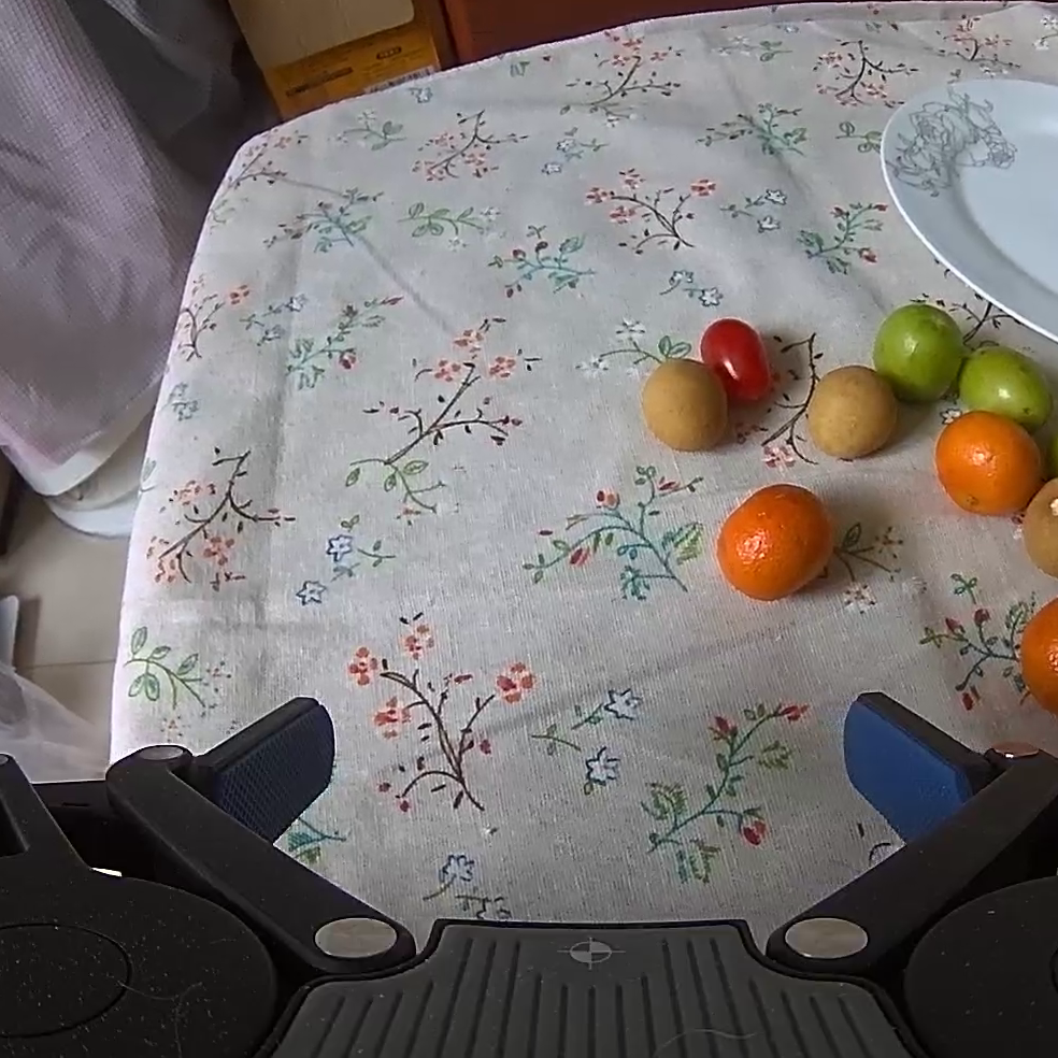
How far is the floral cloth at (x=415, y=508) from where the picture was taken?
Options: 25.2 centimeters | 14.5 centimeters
25.2 centimeters
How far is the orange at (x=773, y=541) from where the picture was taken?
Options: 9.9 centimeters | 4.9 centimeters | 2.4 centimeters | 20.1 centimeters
20.1 centimeters
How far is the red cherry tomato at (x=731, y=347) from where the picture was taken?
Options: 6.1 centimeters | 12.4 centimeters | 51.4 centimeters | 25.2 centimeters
25.2 centimeters
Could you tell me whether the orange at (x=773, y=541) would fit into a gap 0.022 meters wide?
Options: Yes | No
No
